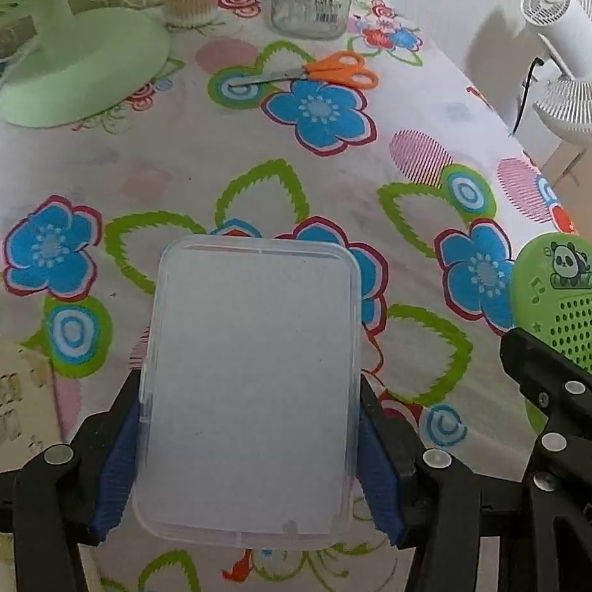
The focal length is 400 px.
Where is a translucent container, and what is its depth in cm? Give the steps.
Pixel: (248, 383)
Edge pixels: (141, 384), (358, 400)
Size in pixels = √((358 − 141)² + (400 − 384)²) = 218 px
Actual size ≈ 5.6 cm
Distance from the camera = focal length × actual size ÷ size in pixels = 400 × 5.6 ÷ 218 = 10.3 cm
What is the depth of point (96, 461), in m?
0.074
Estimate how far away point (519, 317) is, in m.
0.127
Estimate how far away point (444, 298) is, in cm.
22.1
